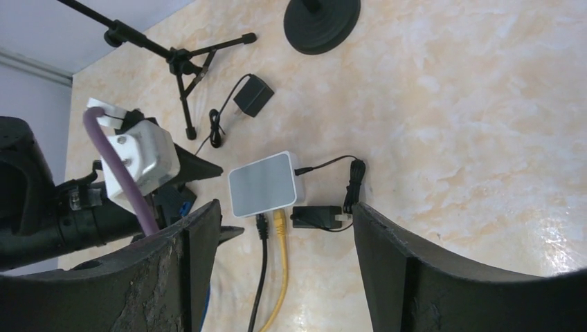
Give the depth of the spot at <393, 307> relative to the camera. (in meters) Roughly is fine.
Its depth is about 0.09 meters.
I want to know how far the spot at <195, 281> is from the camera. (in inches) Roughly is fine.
It's 4 inches away.
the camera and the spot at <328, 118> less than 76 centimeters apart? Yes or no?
yes
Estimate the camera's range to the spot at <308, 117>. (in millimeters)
The spot at <308, 117> sits about 399 millimeters away.
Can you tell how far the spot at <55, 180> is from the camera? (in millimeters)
Close to 735 millimeters.
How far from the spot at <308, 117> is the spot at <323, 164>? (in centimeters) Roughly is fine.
About 7 centimeters, straight-line.
